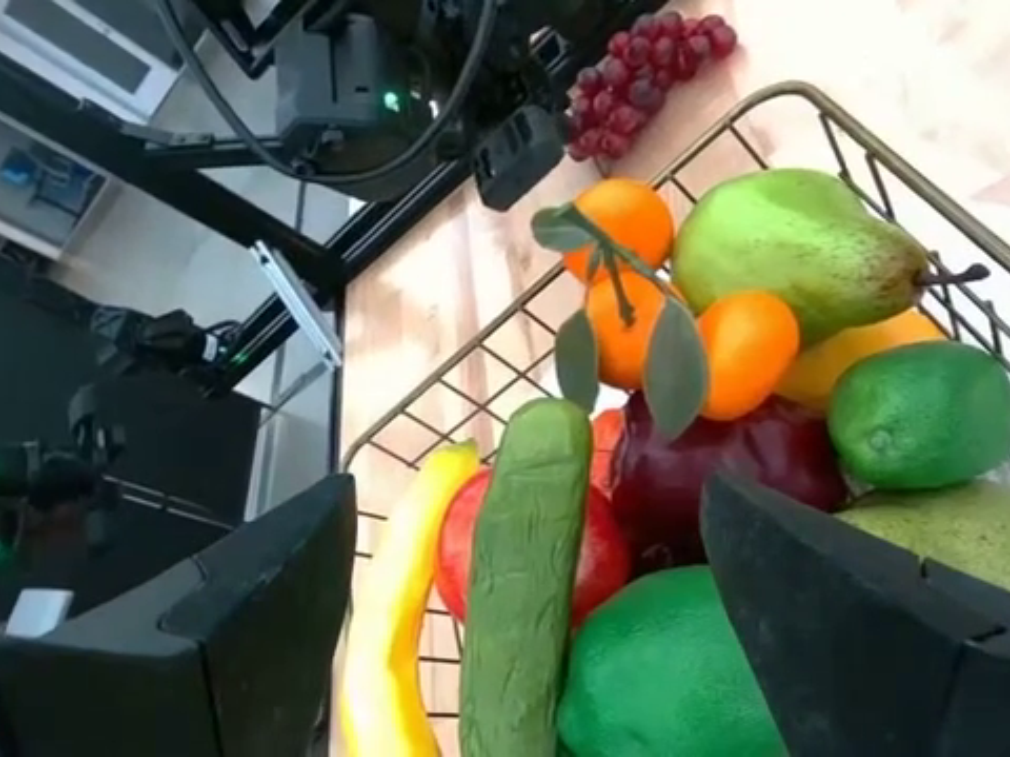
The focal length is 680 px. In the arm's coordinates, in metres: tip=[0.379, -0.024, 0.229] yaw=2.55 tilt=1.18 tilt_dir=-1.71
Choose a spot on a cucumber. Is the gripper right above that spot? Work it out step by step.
Cucumber: pixel (520, 558)
Where the gripper would land: (961, 698)
Error right in the picture ≈ -0.068 m
Error up in the picture ≈ 0.030 m
Picture right, in the arm's axes = (cos(yaw), sin(yaw)) = (cos(2.55), sin(2.55)) = (-0.830, 0.558)
Picture up, in the arm's axes = (-sin(yaw), cos(yaw)) = (-0.558, -0.830)
Move = error right × picture right + error up × picture up = -0.068 × (-0.830, 0.558) + 0.030 × (-0.558, -0.830) = (0.040, -0.063) m
Goal = tip + move = (0.379, -0.024) + (0.040, -0.063) = (0.419, -0.087) m
Distance to move = √(0.040² + (-0.063)²) = 0.075 m
Lined up (within 0.02 m)? 0.075 ≥ 0.02, so no
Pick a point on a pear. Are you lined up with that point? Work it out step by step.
Pear: pixel (804, 249)
Where the gripper would land: (961, 698)
Error right in the picture ≈ 0.030 m (measured in the arm's xy plane; from this camera angle, the point appears left of the landing spot)
Error up in the picture ≈ 0.117 m
Picture right, in the arm's axes = (cos(yaw), sin(yaw)) = (cos(2.55), sin(2.55)) = (-0.830, 0.558)
Picture up, in the arm's axes = (-sin(yaw), cos(yaw)) = (-0.558, -0.830)
Move = error right × picture right + error up × picture up = 0.030 × (-0.830, 0.558) + 0.117 × (-0.558, -0.830) = (-0.090, -0.080) m
Goal = tip + move = (0.379, -0.024) + (-0.090, -0.080) = (0.289, -0.104) m
Distance to move = √((-0.090)² + (-0.080)²) = 0.120 m
Lined up (within 0.02 m)? 0.120 ≥ 0.02, so no
